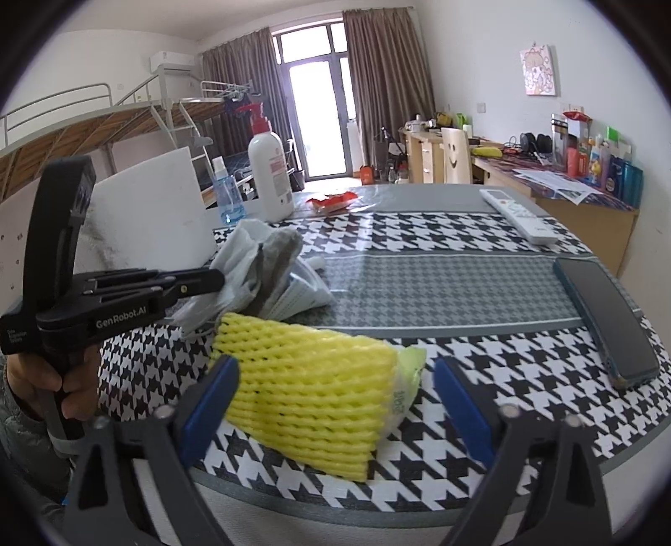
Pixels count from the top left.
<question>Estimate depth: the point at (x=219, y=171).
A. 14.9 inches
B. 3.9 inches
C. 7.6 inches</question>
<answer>A</answer>
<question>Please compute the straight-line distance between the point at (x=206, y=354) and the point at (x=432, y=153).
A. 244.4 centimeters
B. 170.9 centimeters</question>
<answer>B</answer>
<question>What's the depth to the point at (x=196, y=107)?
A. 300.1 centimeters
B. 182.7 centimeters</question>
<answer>B</answer>
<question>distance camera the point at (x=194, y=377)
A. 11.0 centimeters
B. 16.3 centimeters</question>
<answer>B</answer>
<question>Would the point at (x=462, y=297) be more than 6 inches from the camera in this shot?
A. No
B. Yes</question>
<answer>B</answer>
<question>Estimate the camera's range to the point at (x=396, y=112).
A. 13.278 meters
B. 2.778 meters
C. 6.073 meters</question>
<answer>B</answer>
